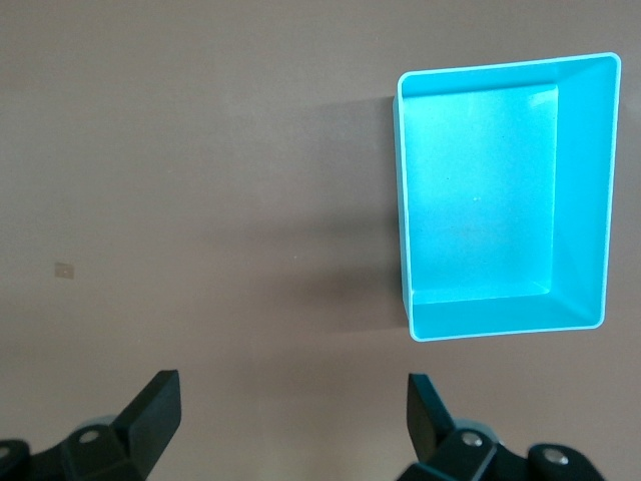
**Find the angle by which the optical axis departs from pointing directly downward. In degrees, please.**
12

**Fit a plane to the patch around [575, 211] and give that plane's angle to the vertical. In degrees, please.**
3

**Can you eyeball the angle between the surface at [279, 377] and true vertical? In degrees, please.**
90

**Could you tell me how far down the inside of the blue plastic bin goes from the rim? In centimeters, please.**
9.9

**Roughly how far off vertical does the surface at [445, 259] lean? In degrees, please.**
90

